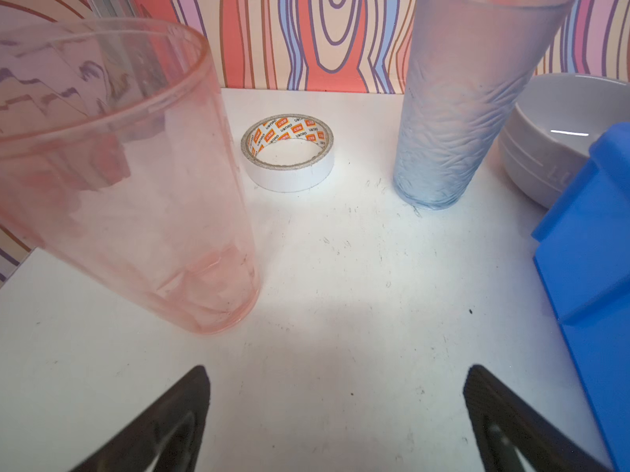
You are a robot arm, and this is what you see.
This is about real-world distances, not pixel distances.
How far is pixel x=155, y=129 located from pixel x=391, y=422? Tell me briefly. Around 16.4 centimetres.
From this vantage point, how far off is pixel x=391, y=422? Tell me briefly. Roughly 14.2 centimetres.
Camera-to-pixel x=129, y=342 range? Answer in a sentence. It's roughly 17.9 centimetres from the lens.
How far away from the viewer does pixel x=327, y=430 sit? Answer in a sentence. Its depth is about 14.3 centimetres.
